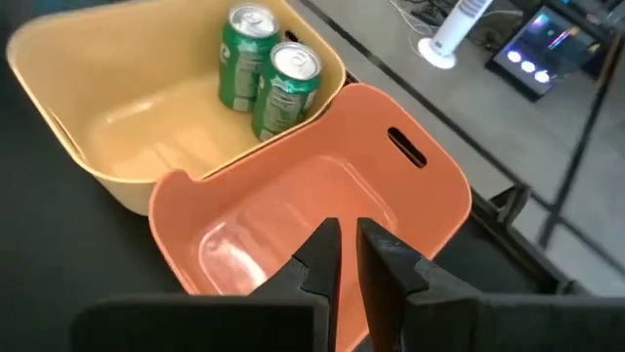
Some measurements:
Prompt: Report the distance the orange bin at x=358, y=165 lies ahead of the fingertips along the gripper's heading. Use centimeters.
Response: 30.4 cm.

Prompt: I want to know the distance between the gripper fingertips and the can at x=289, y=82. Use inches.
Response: 9.7 in.

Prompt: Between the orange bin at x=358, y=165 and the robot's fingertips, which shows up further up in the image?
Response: The orange bin at x=358, y=165.

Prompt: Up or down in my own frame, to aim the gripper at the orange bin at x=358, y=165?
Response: Down.

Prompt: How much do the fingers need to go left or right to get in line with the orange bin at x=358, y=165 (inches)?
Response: Right 1.7 in.

